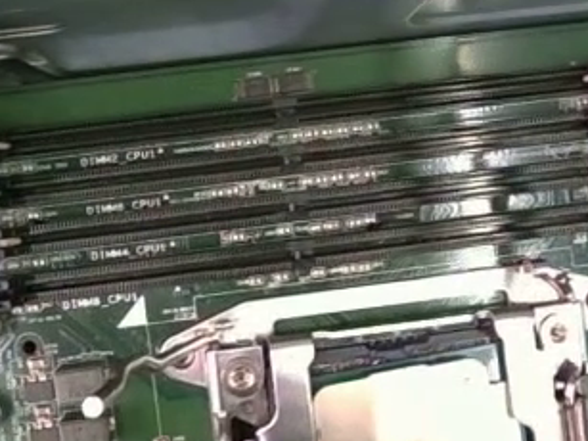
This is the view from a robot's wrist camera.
I'm wondering how far point 523,208 is from point 349,324.
a: 47 mm
b: 185 mm
c: 74 mm
d: 117 mm
Answer: a: 47 mm
Is point 546,301 less than 300 mm out from the lens?
a: No
b: Yes
Answer: b: Yes
Tell me the distance from the viewpoint to point 0,123.
a: 306 mm
b: 596 mm
c: 81 mm
d: 158 mm
Answer: d: 158 mm
Depth estimate for point 523,208, please.
a: 285 mm
b: 173 mm
Answer: b: 173 mm
Let me know the depth of point 414,225.
a: 170 mm
b: 90 mm
Answer: a: 170 mm
Tell me the distance from the viewpoint to point 110,232.
a: 161 mm
b: 331 mm
Answer: a: 161 mm
Please report the distance between the lens and point 349,324.
a: 168 mm
b: 107 mm
c: 68 mm
d: 263 mm
Answer: a: 168 mm
